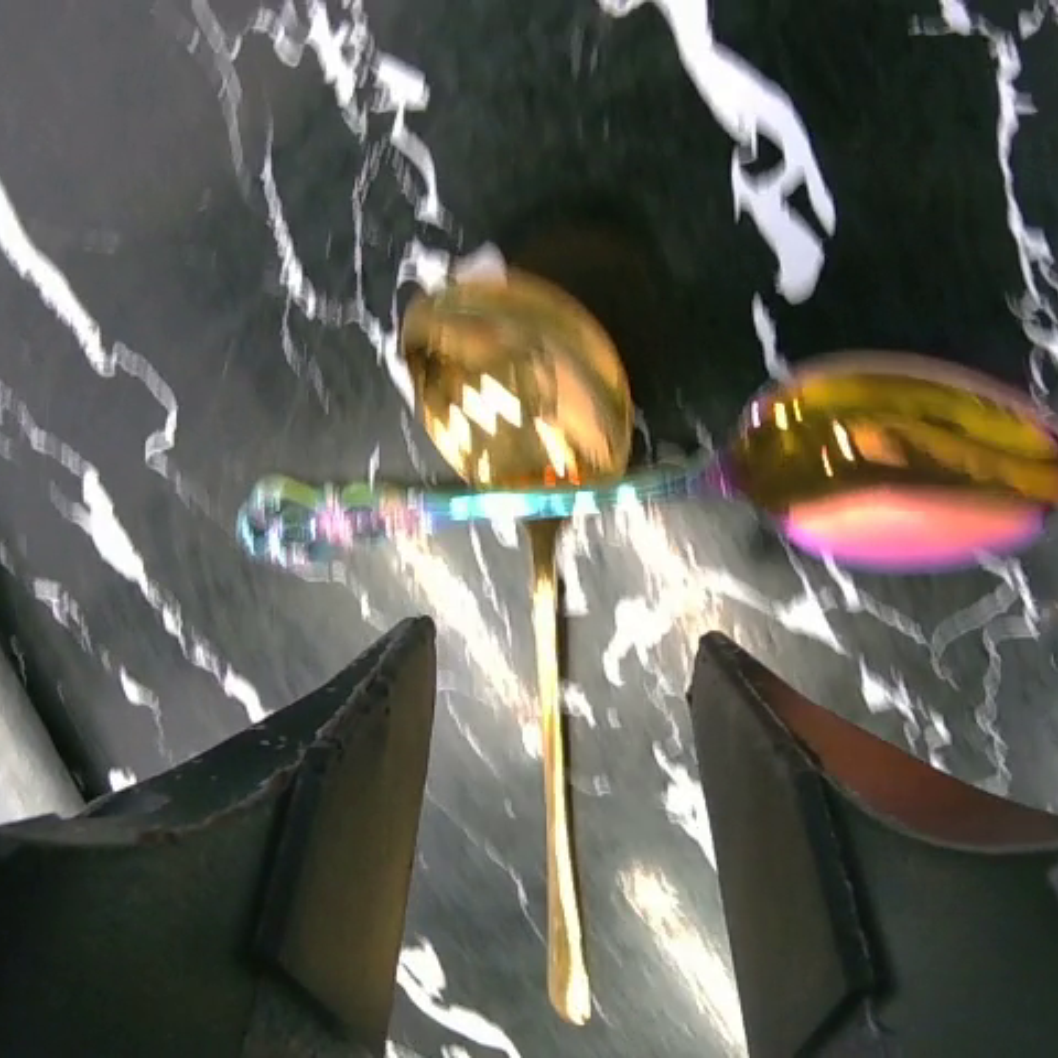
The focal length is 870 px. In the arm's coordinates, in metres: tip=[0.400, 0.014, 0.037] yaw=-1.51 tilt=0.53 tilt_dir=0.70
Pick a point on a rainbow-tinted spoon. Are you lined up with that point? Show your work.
Rainbow-tinted spoon: at (904, 463)
Going straight down, the gripper lands at: (603, 576)
Offset right in the image ≈ 0.051 m
Offset up in the image ≈ 0.039 m
Image right, in the arm's axes = (cos(yaw), sin(yaw)) = (cos(-1.51), sin(-1.51)) = (0.061, -0.998)
Image up, in the arm's axes = (-sin(yaw), cos(yaw)) = (0.998, 0.061)
Move = offset right × image right + offset up × image up = 0.051 × (0.061, -0.998) + 0.039 × (0.998, 0.061) = (0.042, -0.049) m
New position = tip + move = (0.400, 0.014) + (0.042, -0.049) = (0.442, -0.035) m
Length of the move = √(0.042² + (-0.049)²) = 0.065 m
Lined up (within 0.02 m)? 0.065 ≥ 0.02, so no
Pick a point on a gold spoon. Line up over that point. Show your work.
Gold spoon: at (523, 408)
Going straight down, the gripper lands at: (603, 576)
Offset right in the image ≈ -0.003 m
Offset up in the image ≈ 0.043 m
Image right, in the arm's axes = (cos(yaw), sin(yaw)) = (cos(-1.51), sin(-1.51)) = (0.061, -0.998)
Image up, in the arm's axes = (-sin(yaw), cos(yaw)) = (0.998, 0.061)
Move = offset right × image right + offset up × image up = -0.003 × (0.061, -0.998) + 0.043 × (0.998, 0.061) = (0.043, 0.006) m
New position = tip + move = (0.400, 0.014) + (0.043, 0.006) = (0.443, 0.020) m
Length of the move = √(0.043² + 0.006²) = 0.043 m
Already lined up (within 0.02 m)? 0.043 ≥ 0.02, so no
